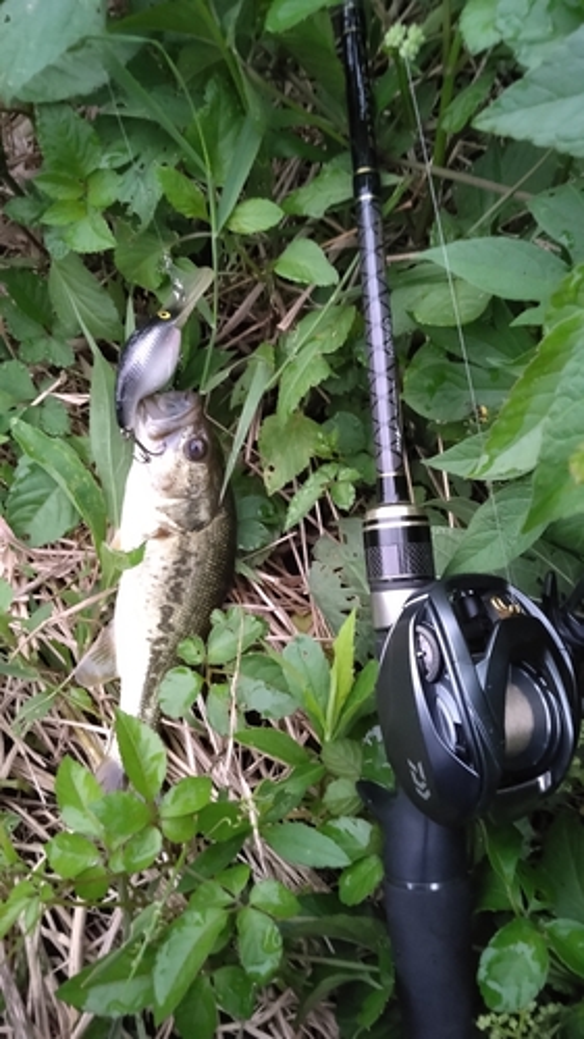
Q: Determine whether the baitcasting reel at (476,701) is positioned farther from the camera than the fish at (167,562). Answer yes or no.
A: No.
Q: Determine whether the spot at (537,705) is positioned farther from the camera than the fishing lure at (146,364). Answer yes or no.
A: No.
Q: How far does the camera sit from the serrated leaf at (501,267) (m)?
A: About 0.570 metres.
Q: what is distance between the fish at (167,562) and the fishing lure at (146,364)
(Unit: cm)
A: Approximately 9.6 centimetres.
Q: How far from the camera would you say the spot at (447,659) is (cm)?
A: Approximately 51.9 centimetres.
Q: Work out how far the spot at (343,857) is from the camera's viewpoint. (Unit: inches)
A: Maybe 22.5 inches.
